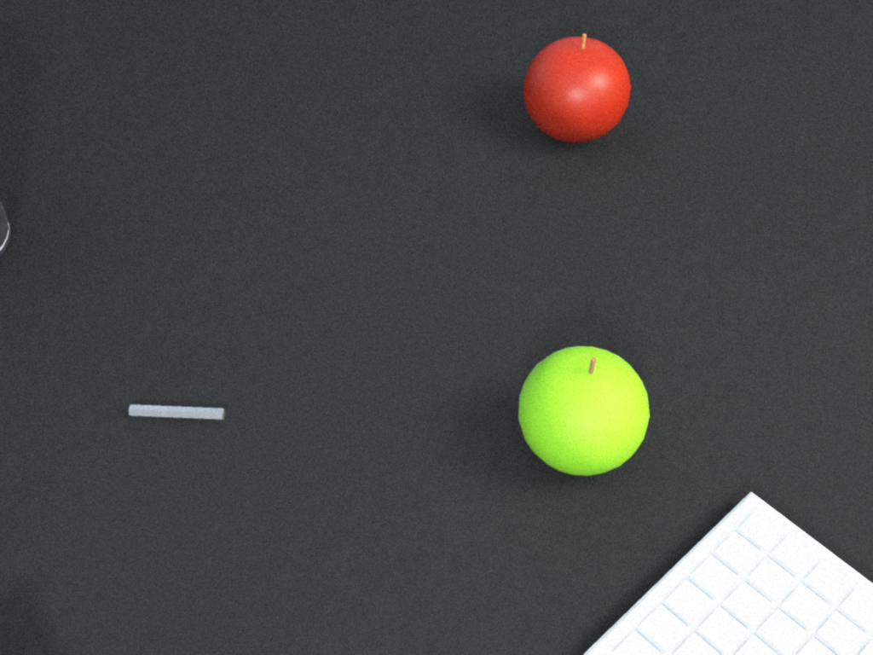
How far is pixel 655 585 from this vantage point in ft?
1.667

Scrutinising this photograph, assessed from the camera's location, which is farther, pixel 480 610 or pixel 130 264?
pixel 130 264

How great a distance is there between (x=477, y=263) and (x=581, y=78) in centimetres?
14.3

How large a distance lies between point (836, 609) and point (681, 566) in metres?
0.072

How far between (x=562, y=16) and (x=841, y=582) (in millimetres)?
514

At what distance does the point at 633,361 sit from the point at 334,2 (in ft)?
1.370

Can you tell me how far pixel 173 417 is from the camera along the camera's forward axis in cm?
58.0

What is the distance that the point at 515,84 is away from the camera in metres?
0.794

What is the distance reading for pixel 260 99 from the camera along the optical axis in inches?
30.47

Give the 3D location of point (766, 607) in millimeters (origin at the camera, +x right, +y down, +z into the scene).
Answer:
(152, 129, 497)

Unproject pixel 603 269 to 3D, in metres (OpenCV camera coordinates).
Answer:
(0.103, -0.036, 0.666)

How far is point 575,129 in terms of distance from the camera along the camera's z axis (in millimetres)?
715

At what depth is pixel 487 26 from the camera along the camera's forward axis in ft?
2.766

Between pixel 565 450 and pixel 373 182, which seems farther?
pixel 373 182

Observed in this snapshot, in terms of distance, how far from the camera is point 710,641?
487mm

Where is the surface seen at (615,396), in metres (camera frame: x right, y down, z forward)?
(0.087, 0.033, 0.525)

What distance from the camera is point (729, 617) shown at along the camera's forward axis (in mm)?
493

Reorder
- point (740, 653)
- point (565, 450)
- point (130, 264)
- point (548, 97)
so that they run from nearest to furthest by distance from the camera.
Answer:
point (740, 653) < point (565, 450) < point (130, 264) < point (548, 97)

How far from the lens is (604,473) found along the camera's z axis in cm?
56.5

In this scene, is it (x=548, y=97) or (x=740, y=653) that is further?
(x=548, y=97)

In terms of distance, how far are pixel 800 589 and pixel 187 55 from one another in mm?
570

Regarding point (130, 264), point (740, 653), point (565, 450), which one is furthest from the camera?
point (130, 264)

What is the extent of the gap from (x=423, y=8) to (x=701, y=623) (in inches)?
21.61
